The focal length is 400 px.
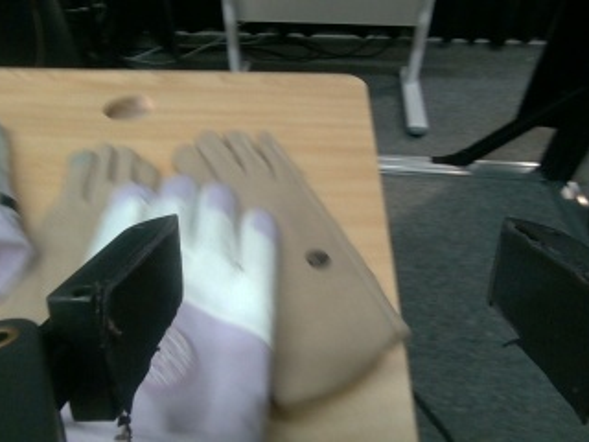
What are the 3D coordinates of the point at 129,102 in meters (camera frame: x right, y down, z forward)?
(-0.175, -0.126, 0.425)

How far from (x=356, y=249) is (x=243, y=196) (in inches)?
3.48

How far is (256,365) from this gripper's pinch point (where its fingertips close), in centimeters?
10.2

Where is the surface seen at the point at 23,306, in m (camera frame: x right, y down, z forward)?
(-0.166, 0.052, 0.243)

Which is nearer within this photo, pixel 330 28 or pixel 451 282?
pixel 451 282

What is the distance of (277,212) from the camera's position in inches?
11.02

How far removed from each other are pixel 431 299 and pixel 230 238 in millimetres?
824

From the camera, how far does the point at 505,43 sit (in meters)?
1.97

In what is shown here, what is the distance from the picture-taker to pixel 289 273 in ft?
0.81

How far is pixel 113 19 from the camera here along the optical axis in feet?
5.70

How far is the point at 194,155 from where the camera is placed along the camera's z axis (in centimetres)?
33.9

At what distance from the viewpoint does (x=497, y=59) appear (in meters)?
1.88

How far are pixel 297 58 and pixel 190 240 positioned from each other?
1.83 metres

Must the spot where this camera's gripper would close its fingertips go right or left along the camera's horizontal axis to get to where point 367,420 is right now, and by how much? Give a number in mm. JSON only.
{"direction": "right", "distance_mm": 27}

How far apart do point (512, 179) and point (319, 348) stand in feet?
4.15

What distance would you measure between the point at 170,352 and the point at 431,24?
7.127 ft

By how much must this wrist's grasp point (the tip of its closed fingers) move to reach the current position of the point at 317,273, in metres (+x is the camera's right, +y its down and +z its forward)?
(0.005, 0.026, 0.135)

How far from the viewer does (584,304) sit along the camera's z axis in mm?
68

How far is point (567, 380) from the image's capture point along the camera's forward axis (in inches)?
2.85

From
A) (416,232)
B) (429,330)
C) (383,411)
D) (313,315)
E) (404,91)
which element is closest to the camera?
(383,411)

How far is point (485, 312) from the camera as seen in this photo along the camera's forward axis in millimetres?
931

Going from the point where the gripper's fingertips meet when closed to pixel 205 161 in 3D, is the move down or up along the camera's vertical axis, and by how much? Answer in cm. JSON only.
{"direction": "up", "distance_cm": 5.6}

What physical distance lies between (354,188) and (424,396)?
641 millimetres

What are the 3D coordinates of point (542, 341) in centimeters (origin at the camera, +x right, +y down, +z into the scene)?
(4.9, 2.4, 7.9)

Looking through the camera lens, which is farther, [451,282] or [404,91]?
[404,91]

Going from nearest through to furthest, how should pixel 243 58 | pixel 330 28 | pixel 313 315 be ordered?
pixel 313 315
pixel 243 58
pixel 330 28

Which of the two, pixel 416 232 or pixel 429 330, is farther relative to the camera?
pixel 416 232
